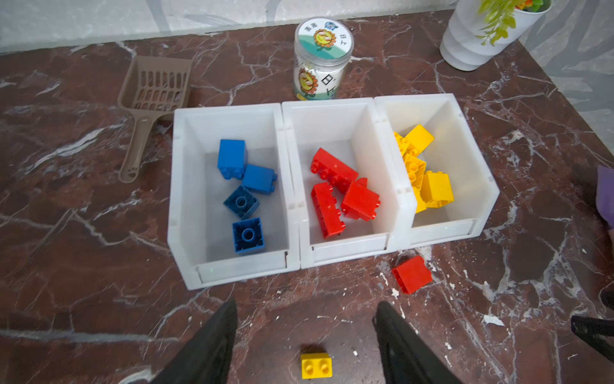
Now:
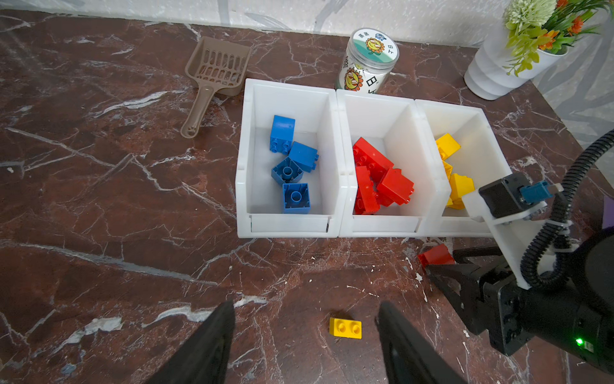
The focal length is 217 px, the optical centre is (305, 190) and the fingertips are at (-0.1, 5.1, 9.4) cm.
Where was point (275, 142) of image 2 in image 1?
[224, 171]
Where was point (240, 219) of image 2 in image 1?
[185, 273]
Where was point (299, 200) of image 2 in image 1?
[252, 238]
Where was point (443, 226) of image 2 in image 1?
[416, 237]
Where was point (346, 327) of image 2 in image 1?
[314, 368]
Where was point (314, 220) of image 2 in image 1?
[270, 258]
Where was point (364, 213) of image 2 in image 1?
[326, 238]
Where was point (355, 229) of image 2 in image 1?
[317, 259]
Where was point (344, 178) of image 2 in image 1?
[293, 212]
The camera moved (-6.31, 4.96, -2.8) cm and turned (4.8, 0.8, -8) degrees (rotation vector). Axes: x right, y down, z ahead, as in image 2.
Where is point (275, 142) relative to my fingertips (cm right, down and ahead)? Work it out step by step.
Match in image 1: (224, 171)
Lens distortion: small
Without the rotation = (224, 171) rotated by (-4.8, -0.8, 8) degrees = (223, 178)
Disparity in x = 223 - 275 = -52 px
Pixels from centre = 223 - 305 = -82 px
Depth = (focal length · move right - pixels from centre · move ahead) / disparity = (217 · (-6.31) - (-82) · (-2.8)) / (-52) = (-1369.27 - 229.6) / (-52) = -1598.87 / (-52) = 30.7 cm
Right of the camera ≈ -4.3 cm
Down from the camera ≈ -6.4 cm
Offset = (right, down, depth) - fingertips = (-4.3, -6.4, 30.7) - (-0.1, 5.1, 9.4) = (-4.2, -11.5, 21.3) cm
Between the fingers? no
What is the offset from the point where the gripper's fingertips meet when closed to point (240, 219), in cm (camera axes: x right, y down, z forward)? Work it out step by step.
Match in image 1: (185, 273)
Lens distortion: small
Without the rotation = (185, 273) rotated by (-4.8, -0.8, 8) degrees = (165, 277)
Disparity in x = 165 - 240 = -75 px
Pixels from centre = 165 - 305 = -140 px
Depth = (focal length · move right - pixels from centre · move ahead) / disparity = (217 · (-6.31) - (-140) · (-2.8)) / (-75) = (-1369.27 - 392) / (-75) = -1761.27 / (-75) = 23.5 cm
Right of the camera ≈ -7.2 cm
Down from the camera ≈ 2.9 cm
Offset = (right, down, depth) - fingertips = (-7.2, 2.9, 23.5) - (-0.1, 5.1, 9.4) = (-7.1, -2.2, 14.1) cm
Between the fingers? no
